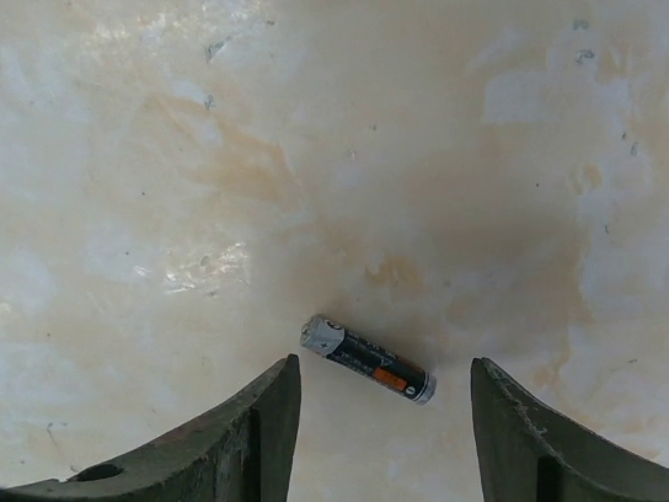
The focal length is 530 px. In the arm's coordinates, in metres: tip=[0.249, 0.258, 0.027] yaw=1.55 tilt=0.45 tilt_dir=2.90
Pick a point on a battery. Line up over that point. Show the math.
Battery: at (349, 350)
Going straight down, the gripper lands at: (382, 361)
Gap right in the image ≈ -0.009 m
Gap up in the image ≈ 0.004 m
Image right, in the arm's axes = (cos(yaw), sin(yaw)) = (cos(1.55), sin(1.55)) = (0.021, 1.000)
Image up, in the arm's axes = (-sin(yaw), cos(yaw)) = (-1.000, 0.021)
Move = gap right × image right + gap up × image up = -0.009 × (0.021, 1.000) + 0.004 × (-1.000, 0.021) = (-0.004, -0.009) m
Goal = tip + move = (0.249, 0.258) + (-0.004, -0.009) = (0.245, 0.249) m
Distance to move = √((-0.004)² + (-0.009)²) = 0.010 m
Lined up already (within 0.02 m)? 0.010 < 0.02, so yes
